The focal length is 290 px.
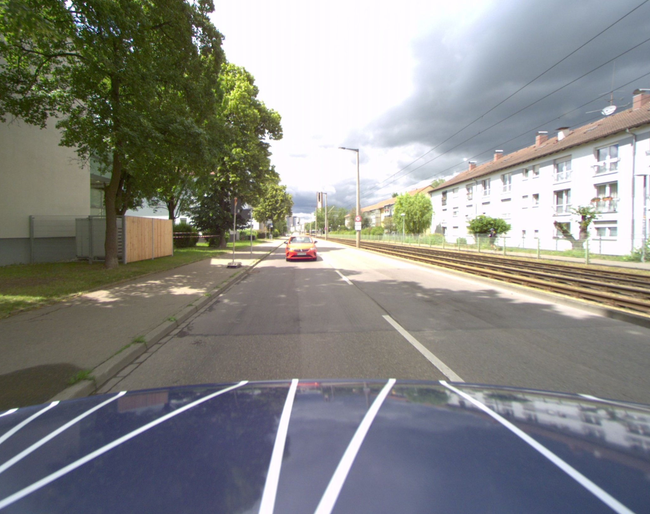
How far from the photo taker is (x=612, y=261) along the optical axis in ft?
51.2

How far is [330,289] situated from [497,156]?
42195 mm

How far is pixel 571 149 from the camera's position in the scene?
25.0 meters

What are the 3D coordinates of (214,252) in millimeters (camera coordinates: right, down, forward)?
(-7961, -295, 19682)

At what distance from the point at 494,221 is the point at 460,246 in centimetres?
402

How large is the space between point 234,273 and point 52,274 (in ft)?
19.5

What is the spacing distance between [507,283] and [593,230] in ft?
65.0

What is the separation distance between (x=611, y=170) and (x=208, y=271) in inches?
1105

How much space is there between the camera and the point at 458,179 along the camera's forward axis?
44.9m

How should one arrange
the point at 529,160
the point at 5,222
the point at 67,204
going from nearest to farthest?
the point at 5,222 → the point at 67,204 → the point at 529,160

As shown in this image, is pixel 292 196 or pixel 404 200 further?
pixel 292 196

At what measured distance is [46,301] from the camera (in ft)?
18.9

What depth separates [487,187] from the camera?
37684mm

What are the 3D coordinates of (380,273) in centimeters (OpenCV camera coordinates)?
(213, 64, 1203)

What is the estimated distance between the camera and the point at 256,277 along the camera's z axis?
10892 mm

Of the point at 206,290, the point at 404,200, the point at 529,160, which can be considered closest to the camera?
the point at 206,290

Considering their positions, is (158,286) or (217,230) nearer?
(158,286)

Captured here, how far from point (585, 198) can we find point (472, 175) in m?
17.7

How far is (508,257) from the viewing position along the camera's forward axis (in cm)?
1890

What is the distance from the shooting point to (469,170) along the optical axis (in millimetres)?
48293

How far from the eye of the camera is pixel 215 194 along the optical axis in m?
24.5

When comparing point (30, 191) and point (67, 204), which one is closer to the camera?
point (30, 191)

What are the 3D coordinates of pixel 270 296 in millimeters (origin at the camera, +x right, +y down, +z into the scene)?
(-1502, 1043, 7636)
